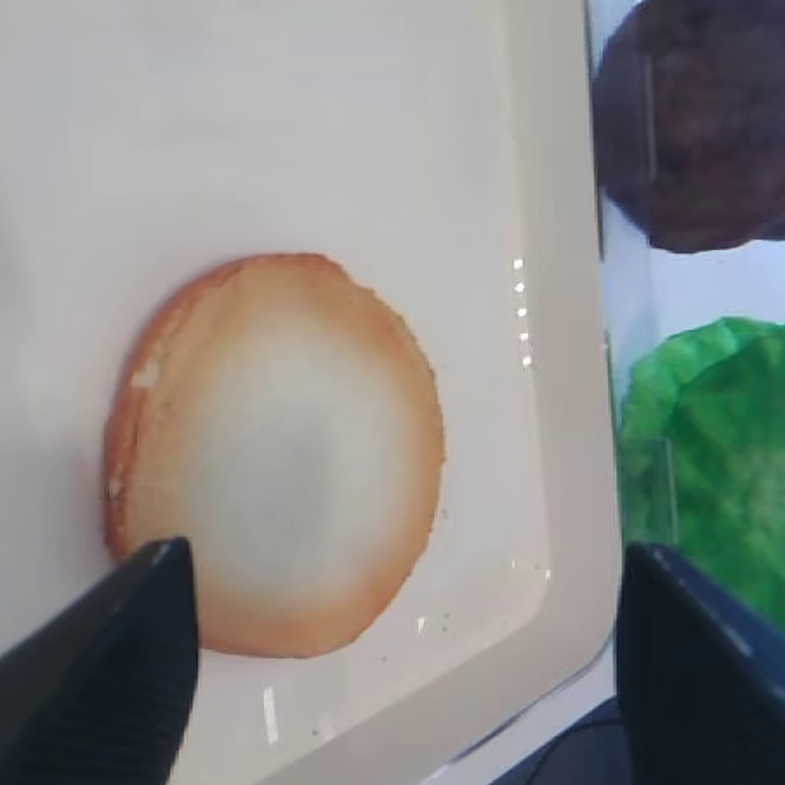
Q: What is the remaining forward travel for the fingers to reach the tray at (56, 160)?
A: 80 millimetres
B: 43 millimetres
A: A
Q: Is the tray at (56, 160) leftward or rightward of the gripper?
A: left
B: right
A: A
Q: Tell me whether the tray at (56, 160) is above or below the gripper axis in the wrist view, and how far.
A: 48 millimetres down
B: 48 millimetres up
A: B
